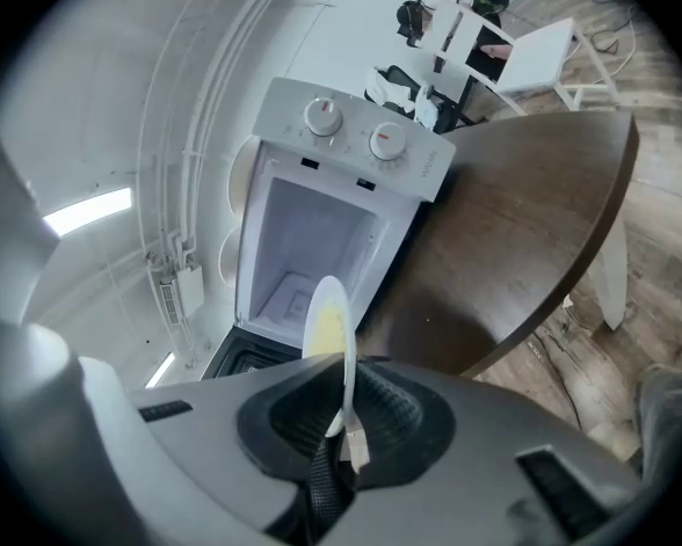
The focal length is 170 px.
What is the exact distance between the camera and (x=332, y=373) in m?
0.092

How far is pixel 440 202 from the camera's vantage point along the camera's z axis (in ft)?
0.665

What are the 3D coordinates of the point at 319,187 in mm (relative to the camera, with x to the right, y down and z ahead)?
(-29, -115, 219)

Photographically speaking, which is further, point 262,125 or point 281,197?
point 281,197

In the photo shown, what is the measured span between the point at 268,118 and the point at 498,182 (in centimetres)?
24.9

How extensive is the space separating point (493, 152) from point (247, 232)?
328 mm

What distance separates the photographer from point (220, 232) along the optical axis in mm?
2415

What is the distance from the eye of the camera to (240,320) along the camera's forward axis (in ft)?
1.074

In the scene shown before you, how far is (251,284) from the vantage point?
11.38 inches

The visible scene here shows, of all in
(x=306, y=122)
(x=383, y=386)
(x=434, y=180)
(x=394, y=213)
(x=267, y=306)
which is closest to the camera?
(x=383, y=386)

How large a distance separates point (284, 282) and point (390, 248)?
1.147 ft

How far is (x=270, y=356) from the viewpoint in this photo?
0.301 m

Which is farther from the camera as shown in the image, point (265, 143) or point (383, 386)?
point (265, 143)

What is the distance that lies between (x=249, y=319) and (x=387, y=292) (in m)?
0.273

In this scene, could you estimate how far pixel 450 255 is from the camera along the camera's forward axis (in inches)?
6.27

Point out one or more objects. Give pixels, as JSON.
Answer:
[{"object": "plate", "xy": [331, 320]}]

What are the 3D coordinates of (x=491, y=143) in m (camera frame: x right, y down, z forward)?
(0.158, -0.138, 0.122)

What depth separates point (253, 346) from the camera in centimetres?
30.3
